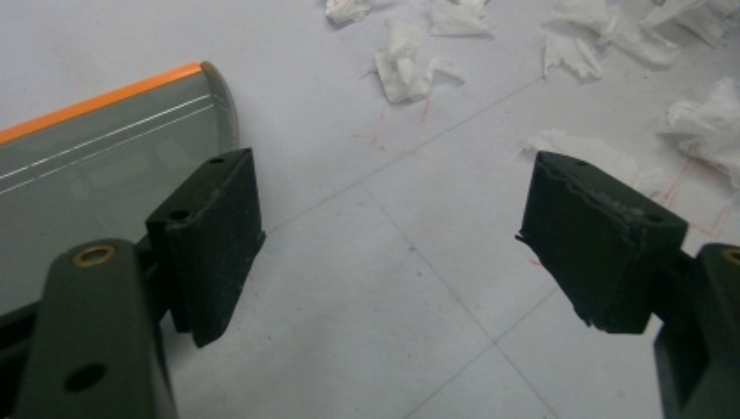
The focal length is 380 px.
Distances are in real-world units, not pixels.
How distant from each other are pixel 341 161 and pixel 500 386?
0.12m

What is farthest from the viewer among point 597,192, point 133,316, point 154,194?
point 154,194

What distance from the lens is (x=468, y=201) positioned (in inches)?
7.14

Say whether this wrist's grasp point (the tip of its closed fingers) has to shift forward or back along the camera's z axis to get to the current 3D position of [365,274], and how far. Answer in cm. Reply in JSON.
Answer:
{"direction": "forward", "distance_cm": 5.4}

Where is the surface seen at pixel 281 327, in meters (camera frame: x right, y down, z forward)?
(-0.035, 0.046, 0.150)

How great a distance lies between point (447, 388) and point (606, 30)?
0.794 ft

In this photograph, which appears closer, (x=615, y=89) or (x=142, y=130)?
(x=142, y=130)

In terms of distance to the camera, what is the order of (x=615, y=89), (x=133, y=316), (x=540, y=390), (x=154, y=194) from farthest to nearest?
(x=615, y=89) → (x=154, y=194) → (x=540, y=390) → (x=133, y=316)

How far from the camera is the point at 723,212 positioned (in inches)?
7.08

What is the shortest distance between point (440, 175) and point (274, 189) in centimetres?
8.1

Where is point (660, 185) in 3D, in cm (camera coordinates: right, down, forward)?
(14.1, -1.2, 18.2)

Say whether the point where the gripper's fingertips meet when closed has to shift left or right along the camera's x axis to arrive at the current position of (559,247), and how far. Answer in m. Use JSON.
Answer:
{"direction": "right", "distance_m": 0.042}

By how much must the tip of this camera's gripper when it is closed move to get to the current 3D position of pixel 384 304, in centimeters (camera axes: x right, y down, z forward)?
(0.1, 4.3, 4.8)

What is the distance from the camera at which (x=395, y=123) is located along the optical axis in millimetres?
206

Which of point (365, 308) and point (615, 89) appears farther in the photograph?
point (615, 89)

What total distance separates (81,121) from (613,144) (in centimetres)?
27.9

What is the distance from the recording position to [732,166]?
18.2 cm

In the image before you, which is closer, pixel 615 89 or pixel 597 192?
pixel 597 192

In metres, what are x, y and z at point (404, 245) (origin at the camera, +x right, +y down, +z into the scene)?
(0.015, 0.016, 0.169)

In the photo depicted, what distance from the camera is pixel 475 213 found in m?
0.18

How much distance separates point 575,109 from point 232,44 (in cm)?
20.8

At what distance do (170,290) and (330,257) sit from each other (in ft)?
0.31

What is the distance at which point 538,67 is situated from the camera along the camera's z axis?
0.23 m

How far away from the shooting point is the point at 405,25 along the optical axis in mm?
207

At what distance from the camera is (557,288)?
6.30 inches

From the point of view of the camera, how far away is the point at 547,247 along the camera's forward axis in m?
0.10

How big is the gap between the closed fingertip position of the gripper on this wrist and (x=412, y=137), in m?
0.10
